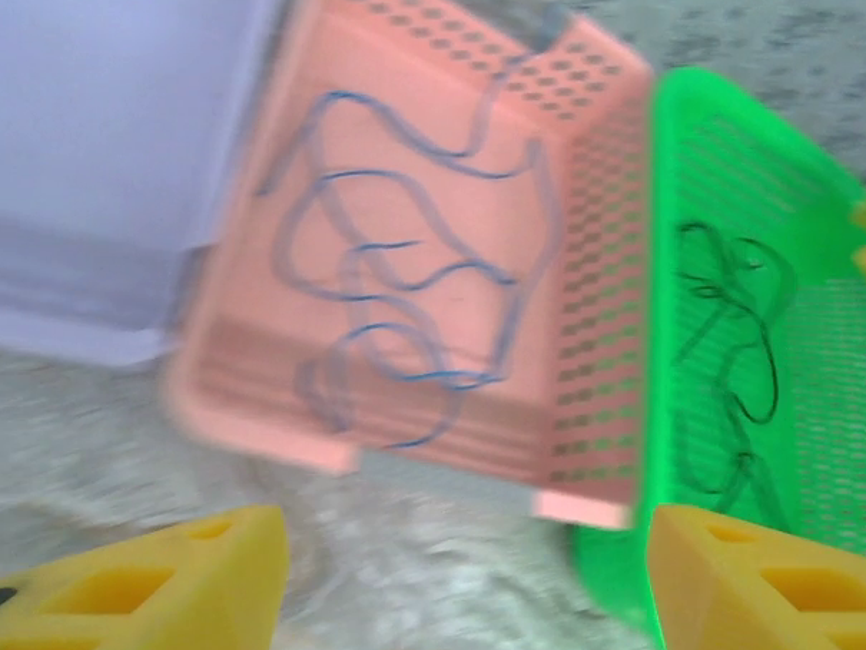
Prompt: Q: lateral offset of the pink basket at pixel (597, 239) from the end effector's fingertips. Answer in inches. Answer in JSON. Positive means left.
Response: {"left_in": -3}

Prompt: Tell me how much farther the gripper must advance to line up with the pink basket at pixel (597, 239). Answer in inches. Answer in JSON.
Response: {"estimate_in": 11}

